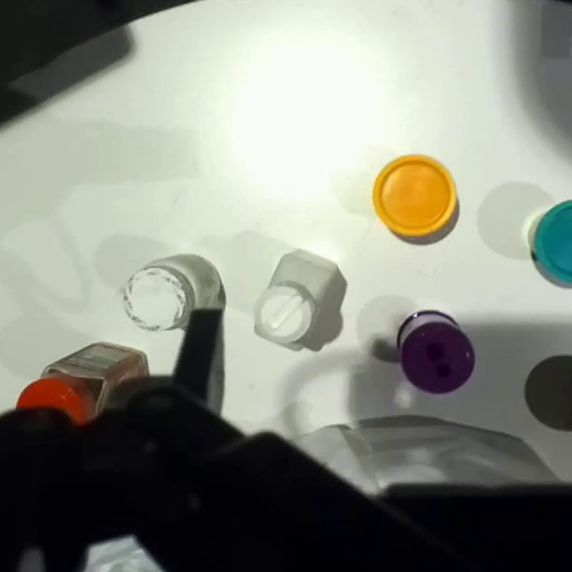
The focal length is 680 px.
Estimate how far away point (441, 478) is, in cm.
42.4
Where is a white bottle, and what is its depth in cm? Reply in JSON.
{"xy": [296, 267], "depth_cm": 45.5}
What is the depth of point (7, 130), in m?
0.519
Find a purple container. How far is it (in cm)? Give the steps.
Position in the image: (437, 354)
Endpoints: (399, 357), (471, 345)
Apparent size = √((471 - 399)² + (357 - 345)²) = 73 px
Physical size ≈ 4.4 cm
Distance from the camera = focal length × physical size / apparent size = 680 × 4.4 / 73 = 41.0 cm
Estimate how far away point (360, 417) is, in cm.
48.8
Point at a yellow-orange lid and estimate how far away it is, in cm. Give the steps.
Position in the image: (415, 186)
Endpoints: (372, 195), (456, 195)
Apparent size = 456 - 372 = 84 px
Physical size ≈ 5.1 cm
Distance from the camera = focal length × physical size / apparent size = 680 × 5.1 / 84 = 41.3 cm
